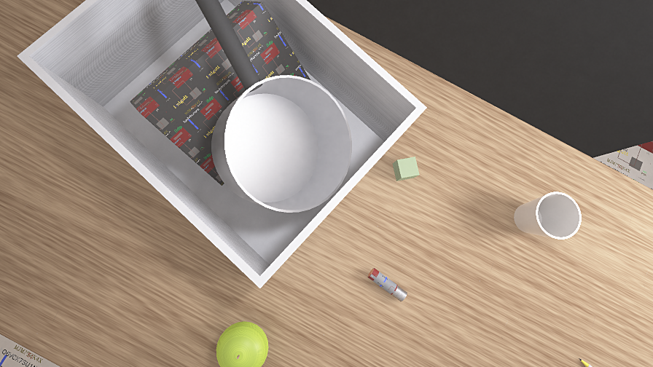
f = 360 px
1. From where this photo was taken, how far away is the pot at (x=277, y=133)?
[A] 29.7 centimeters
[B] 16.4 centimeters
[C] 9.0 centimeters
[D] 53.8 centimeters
[D] 53.8 centimeters
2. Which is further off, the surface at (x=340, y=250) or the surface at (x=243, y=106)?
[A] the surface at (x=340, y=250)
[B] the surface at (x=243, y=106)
[A] the surface at (x=340, y=250)
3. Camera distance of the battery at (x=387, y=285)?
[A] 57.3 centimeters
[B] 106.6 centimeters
[A] 57.3 centimeters
